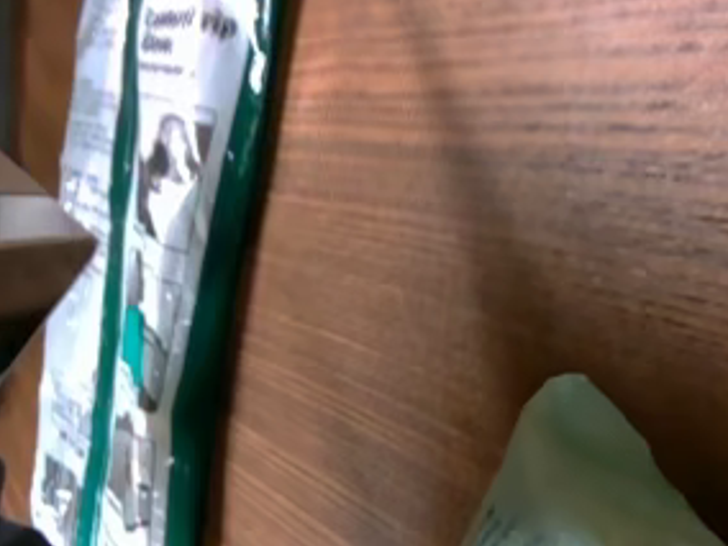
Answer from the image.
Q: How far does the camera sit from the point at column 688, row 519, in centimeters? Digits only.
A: 10.7
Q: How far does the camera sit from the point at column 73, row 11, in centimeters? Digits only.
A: 35.5
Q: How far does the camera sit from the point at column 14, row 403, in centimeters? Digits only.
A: 43.4
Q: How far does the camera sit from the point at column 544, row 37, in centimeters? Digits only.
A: 14.9
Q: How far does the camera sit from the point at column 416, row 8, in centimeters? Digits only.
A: 17.7
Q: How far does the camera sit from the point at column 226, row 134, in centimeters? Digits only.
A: 21.9
